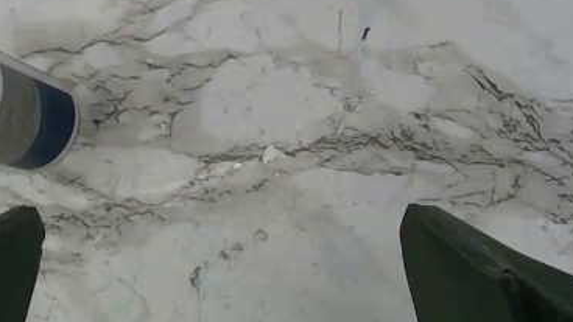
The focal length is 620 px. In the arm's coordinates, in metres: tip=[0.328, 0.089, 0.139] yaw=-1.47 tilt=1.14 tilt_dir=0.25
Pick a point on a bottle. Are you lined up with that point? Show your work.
Bottle: pixel (3, 111)
Where the gripper would land if it went straight down: (318, 247)
Gap right in the image: about -0.121 m
Gap up in the image: about 0.055 m
Image right, in the arm's axes = (cos(yaw), sin(yaw)) = (cos(-1.47), sin(-1.47)) = (0.101, -0.995)
Image up, in the arm's axes = (-sin(yaw), cos(yaw)) = (0.995, 0.101)
Move = gap right * image right + gap up * image up = -0.121 * (0.101, -0.995) + 0.055 * (0.995, 0.101) = (0.043, 0.126) m
New position = tip + move = (0.328, 0.089) + (0.043, 0.126) = (0.371, 0.215) m
Distance to move = sqrt(0.043^2 + 0.126^2) = 0.133 m
Lined up (within 0.02 m)? 0.133 >= 0.02, so no
